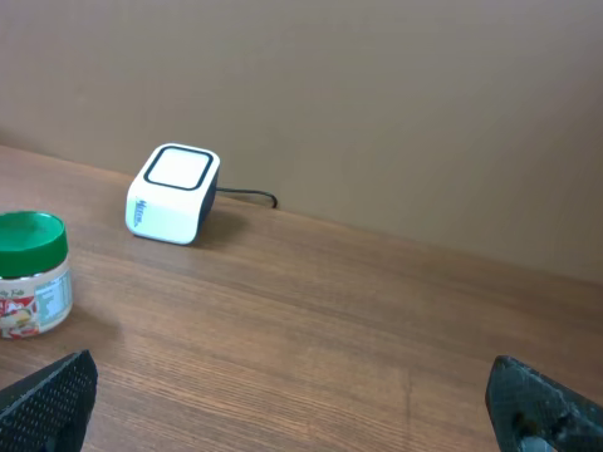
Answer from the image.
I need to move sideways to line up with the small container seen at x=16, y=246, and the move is 201 millimeters left.
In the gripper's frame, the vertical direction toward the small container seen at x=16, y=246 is down.
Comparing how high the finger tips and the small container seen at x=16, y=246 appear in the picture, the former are lower.
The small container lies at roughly 295 millimeters from the camera.
